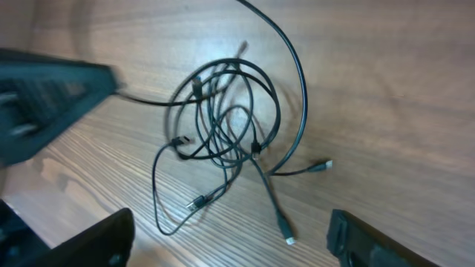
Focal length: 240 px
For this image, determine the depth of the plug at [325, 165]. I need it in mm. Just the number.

277

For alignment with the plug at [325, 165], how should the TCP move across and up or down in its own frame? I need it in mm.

right: 103, then down: 78

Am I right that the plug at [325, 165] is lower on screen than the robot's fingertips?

no

